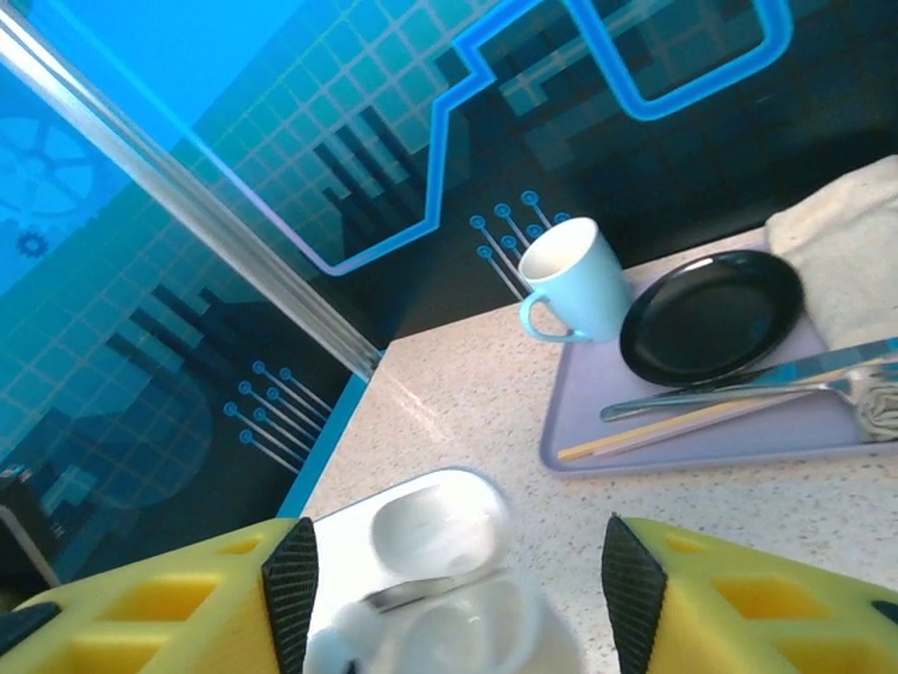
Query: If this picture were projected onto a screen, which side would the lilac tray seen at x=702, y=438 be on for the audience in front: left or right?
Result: Right.
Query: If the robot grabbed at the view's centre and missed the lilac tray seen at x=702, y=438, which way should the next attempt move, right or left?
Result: Right.
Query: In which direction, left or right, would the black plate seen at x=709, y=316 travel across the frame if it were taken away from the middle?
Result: Right.
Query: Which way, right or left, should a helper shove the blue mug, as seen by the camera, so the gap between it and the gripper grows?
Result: Right.
